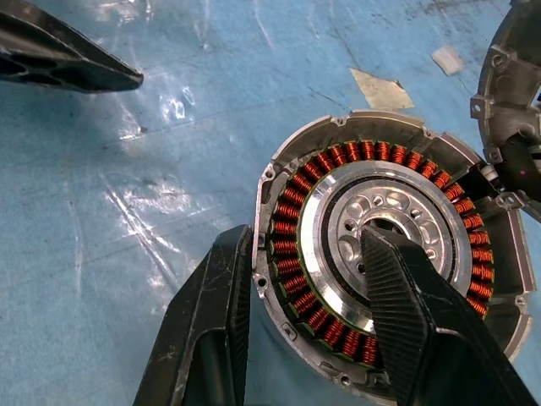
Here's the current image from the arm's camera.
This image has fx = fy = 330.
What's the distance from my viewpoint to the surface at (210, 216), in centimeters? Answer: The depth is 13.3 centimeters.
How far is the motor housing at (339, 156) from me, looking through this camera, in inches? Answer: Approximately 4.4 inches.
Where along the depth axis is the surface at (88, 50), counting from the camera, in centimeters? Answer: It's about 10.3 centimeters away.
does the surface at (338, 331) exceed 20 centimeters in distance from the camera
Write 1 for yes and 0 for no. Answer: 0
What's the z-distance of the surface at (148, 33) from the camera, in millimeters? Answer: It's roughly 159 millimeters from the lens.
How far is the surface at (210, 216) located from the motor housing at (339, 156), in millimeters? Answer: 55 millimeters or so.
